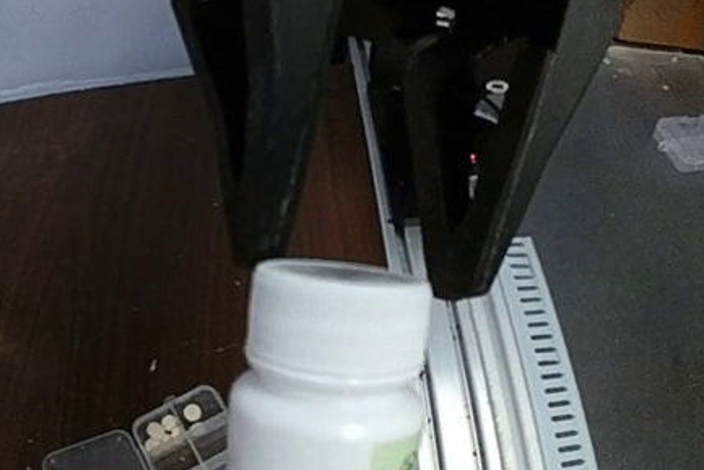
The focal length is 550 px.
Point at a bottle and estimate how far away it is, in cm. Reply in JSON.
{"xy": [324, 409], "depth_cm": 6.7}
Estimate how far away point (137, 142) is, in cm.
54.7
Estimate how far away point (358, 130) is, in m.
0.54
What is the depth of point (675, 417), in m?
0.34
